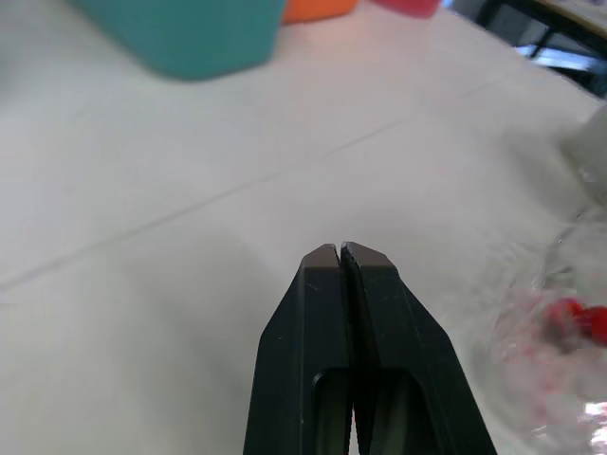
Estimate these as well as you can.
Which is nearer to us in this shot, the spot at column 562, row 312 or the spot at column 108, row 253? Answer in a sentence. When the spot at column 562, row 312 and the spot at column 108, row 253 are compared by distance to the camera, the closer is the spot at column 108, row 253.
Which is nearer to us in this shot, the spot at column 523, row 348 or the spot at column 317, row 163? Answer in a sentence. When the spot at column 523, row 348 and the spot at column 317, row 163 are compared by distance to the camera, the closer is the spot at column 523, row 348.
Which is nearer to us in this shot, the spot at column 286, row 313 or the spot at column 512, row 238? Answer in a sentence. When the spot at column 286, row 313 and the spot at column 512, row 238 are compared by distance to the camera, the closer is the spot at column 286, row 313.
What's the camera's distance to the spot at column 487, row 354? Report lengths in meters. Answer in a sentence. The camera sees the spot at column 487, row 354 at a depth of 0.233 metres.
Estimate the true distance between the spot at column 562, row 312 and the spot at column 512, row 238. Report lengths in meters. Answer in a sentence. Going straight from the spot at column 562, row 312 to the spot at column 512, row 238 covers 0.069 metres.
